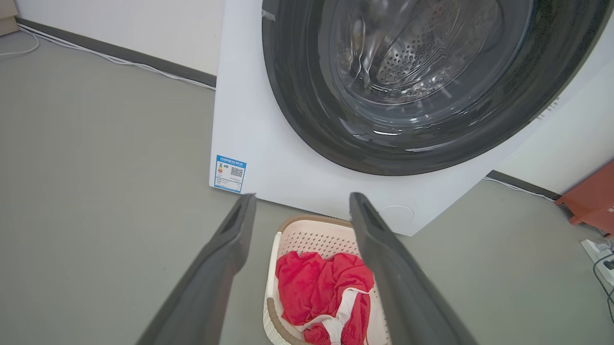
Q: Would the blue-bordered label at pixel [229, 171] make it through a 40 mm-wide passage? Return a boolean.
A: false
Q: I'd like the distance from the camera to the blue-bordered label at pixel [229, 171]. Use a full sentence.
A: From the look of it, the blue-bordered label at pixel [229, 171] is 627 mm from the camera.
